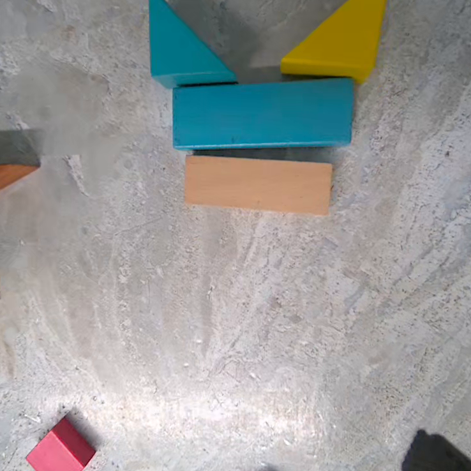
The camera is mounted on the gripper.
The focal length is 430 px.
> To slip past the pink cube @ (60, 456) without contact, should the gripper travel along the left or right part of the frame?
Right.
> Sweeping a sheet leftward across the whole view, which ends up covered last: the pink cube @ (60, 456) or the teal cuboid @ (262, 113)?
The pink cube.
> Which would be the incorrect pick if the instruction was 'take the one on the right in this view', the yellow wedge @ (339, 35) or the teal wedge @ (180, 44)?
The teal wedge.
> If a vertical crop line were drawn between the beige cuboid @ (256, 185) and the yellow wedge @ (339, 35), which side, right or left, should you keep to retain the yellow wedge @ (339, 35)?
Right.
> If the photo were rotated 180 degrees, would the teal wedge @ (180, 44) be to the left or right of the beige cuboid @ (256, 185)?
Right.
